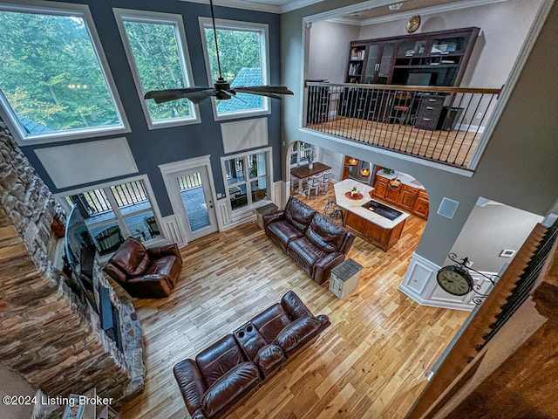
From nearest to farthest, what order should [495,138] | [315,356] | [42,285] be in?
1. [42,285]
2. [495,138]
3. [315,356]

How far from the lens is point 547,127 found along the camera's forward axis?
2.43 m

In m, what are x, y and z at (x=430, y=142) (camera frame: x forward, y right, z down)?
(4.23, 2.81, -1.24)

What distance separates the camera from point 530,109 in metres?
2.49

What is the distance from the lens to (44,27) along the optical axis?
328 cm

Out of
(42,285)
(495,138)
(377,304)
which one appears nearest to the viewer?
(42,285)

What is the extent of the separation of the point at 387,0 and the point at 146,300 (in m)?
6.40

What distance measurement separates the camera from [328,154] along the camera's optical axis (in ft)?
28.7

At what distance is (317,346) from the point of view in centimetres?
372

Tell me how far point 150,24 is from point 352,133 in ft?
13.7

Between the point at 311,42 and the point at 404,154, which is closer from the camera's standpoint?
the point at 404,154

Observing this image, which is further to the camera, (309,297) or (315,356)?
(309,297)

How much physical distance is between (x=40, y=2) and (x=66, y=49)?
1.75 feet

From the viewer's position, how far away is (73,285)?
8.57 ft

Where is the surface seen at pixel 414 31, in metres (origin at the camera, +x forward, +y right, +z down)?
(5.43, 3.23, -4.23)

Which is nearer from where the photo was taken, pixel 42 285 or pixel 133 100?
pixel 42 285

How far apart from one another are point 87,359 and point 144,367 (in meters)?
1.03

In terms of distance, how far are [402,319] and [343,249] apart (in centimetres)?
161

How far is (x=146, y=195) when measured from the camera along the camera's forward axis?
4.88 meters

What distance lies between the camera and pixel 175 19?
13.1 ft

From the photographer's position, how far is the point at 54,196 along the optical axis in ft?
12.8

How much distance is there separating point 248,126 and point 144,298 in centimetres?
438

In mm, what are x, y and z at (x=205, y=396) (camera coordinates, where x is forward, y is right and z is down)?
(2336, -755, 1917)
